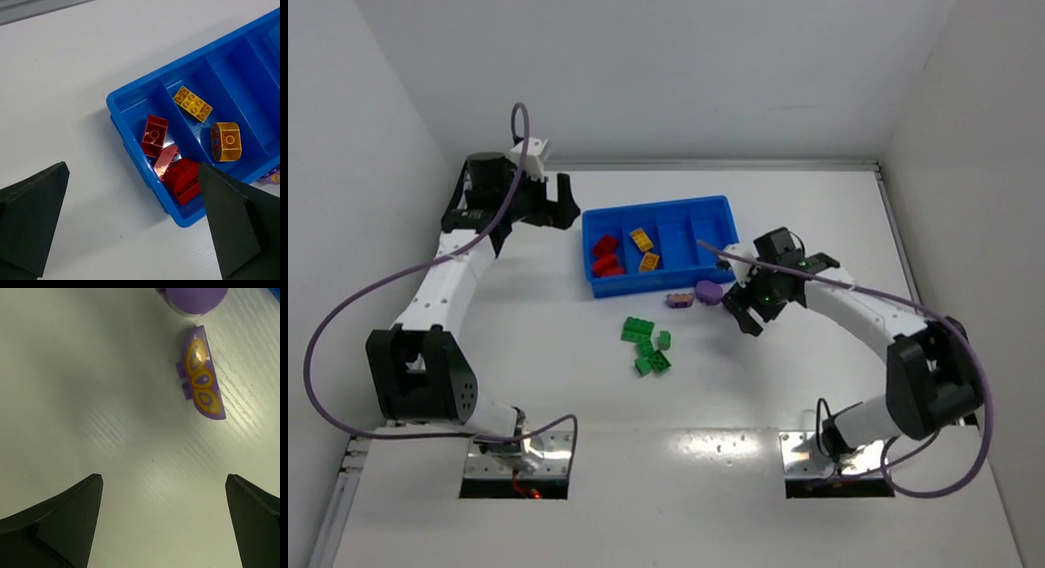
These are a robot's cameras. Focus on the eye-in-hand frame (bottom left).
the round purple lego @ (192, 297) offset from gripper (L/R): right: 18 millimetres
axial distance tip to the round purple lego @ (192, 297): 78 millimetres
